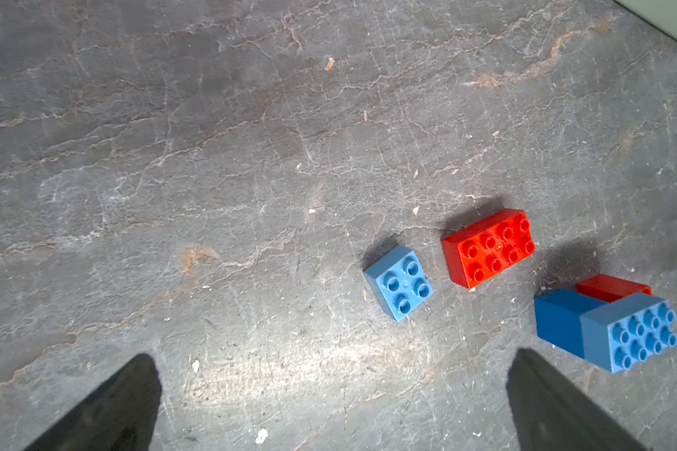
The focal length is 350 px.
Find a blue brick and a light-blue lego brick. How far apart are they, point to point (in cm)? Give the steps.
Blue brick: at (562, 305), depth ≈ 26.4 cm
Light-blue lego brick: at (398, 279), depth ≈ 21.8 cm
Offset across the image ≈ 13.7 cm
Depth offset = 26.4 − 21.8 = 4.6 cm
Straight-line distance = √(offset across the image² + depth offset²) = √(13.7² + 4.6²) = 14.5 cm
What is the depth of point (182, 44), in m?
0.198
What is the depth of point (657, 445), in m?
0.336
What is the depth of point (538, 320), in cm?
28.3
